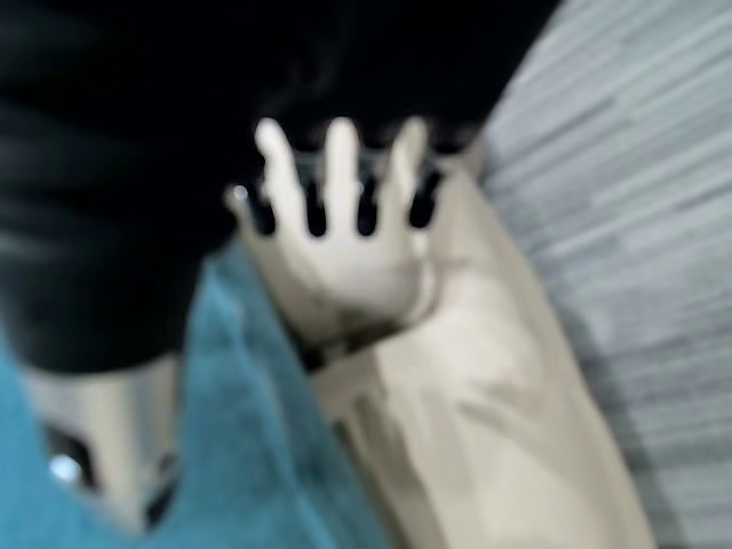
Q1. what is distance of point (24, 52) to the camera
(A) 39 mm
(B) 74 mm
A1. (A)

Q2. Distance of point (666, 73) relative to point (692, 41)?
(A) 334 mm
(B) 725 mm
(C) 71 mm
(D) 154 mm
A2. (C)

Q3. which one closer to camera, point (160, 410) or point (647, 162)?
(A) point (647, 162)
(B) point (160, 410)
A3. (B)

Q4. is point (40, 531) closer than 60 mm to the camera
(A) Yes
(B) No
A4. (B)

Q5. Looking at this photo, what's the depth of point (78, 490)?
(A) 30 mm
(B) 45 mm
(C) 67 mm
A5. (C)

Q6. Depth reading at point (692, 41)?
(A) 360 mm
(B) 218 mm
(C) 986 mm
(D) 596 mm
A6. (D)

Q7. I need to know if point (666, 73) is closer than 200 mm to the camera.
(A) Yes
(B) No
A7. (B)

